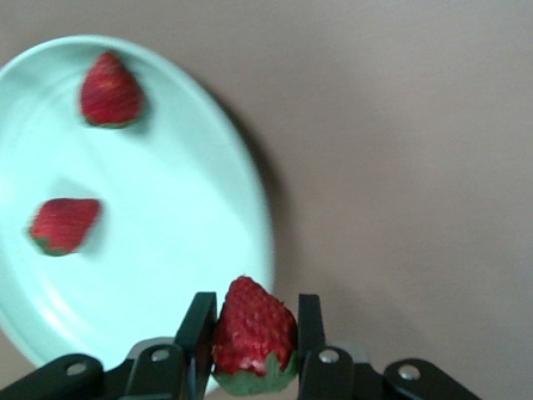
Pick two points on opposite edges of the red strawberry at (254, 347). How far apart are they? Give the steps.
Actual size ≈ 3.7 cm
Edges: (250, 277), (257, 393)
Size in pixels = sqrt((257 - 250)^2 + (393 - 277)^2) = 116 px
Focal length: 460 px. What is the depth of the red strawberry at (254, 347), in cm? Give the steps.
Depth = focal length * actual size / size in pixels = 460 * 3.7 / 116 = 14.7 cm
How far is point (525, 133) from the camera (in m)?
0.19
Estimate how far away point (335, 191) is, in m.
0.22
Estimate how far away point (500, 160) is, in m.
0.19
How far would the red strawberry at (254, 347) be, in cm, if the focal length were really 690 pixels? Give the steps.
Depth = focal length * actual size / size in pixels = 690 * 3.7 / 116 = 22.0 cm
